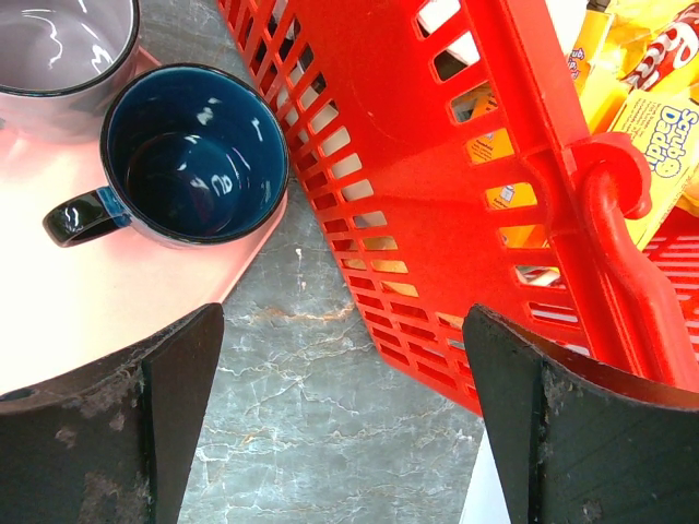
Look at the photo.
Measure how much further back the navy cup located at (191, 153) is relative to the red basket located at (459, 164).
121 millimetres
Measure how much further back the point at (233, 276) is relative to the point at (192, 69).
85 millimetres
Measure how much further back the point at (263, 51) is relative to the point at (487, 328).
142 millimetres
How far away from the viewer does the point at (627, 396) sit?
70 millimetres
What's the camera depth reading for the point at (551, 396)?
87 millimetres
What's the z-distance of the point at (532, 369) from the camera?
96 millimetres
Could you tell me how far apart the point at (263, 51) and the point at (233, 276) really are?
147 millimetres
